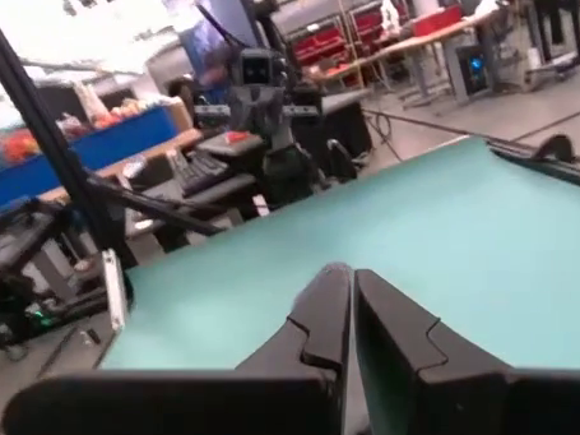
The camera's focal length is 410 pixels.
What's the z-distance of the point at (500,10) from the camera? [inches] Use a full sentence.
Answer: The point at (500,10) has a depth from the camera of 153.5 in.
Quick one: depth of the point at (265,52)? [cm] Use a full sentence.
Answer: The z-distance from the camera to the point at (265,52) is 60.3 cm.
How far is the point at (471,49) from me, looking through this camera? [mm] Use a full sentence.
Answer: The point at (471,49) is at a depth of 4051 mm.
